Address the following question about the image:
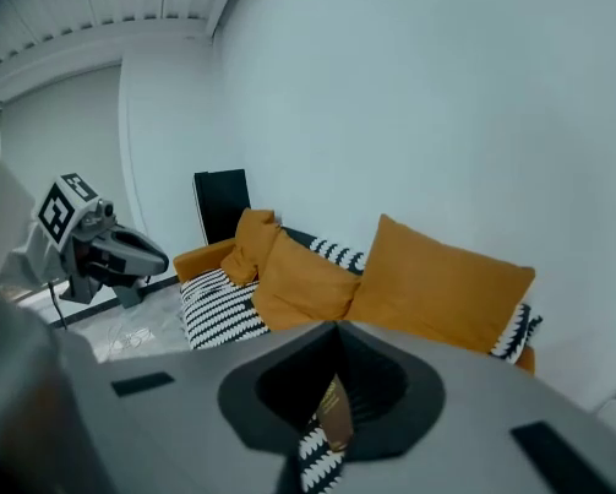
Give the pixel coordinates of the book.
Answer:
(333, 416)

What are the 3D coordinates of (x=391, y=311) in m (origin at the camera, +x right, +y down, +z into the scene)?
(0.184, 0.151, 0.383)

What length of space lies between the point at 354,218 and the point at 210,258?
42.10 inches

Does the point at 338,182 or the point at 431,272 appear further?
the point at 338,182

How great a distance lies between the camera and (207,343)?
69.4 centimetres

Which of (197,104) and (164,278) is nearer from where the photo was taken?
(197,104)

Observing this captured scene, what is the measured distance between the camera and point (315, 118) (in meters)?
0.631

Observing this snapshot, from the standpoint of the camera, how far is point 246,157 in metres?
1.298

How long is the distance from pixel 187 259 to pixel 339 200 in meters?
1.094

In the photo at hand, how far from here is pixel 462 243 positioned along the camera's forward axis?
36.3 cm

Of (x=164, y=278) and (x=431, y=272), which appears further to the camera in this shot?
(x=164, y=278)

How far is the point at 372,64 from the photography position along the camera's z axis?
0.373 meters

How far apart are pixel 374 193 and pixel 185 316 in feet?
3.433

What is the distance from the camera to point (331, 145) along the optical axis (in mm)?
616

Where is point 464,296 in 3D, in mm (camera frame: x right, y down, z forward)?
(308, 106, 289)

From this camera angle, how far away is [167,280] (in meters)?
1.856

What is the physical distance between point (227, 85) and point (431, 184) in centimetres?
200.0

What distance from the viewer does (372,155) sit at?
19.65 inches
